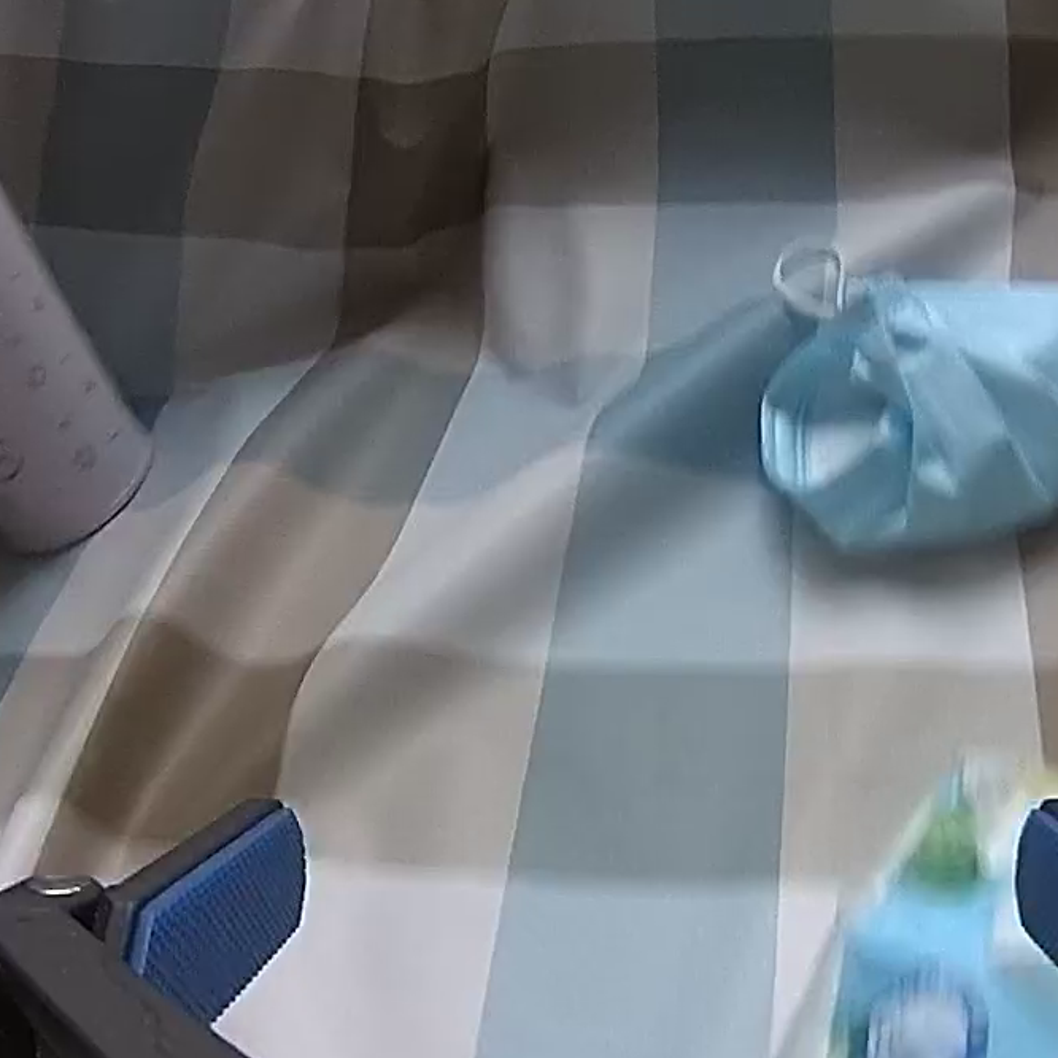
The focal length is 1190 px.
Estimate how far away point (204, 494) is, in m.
0.346
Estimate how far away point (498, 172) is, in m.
0.404
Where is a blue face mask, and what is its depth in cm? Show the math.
Location: (934, 417)
Edge pixels: (924, 547), (953, 282)
Size in pixels = √((953 - 924)² + (547 - 282)²) = 267 px
Real size ≈ 7.3 cm
Distance from the camera = focal length × real size / size in pixels = 1190 × 7.3 / 267 = 32.5 cm
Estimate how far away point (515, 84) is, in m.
0.394
